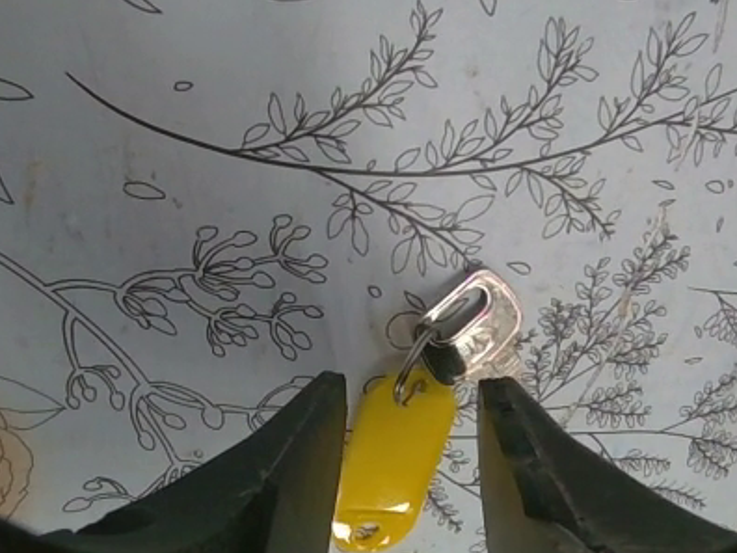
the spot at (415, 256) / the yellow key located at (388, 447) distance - 4.3 cm
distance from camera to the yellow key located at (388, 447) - 15.7 cm
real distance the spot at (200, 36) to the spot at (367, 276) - 5.4 cm
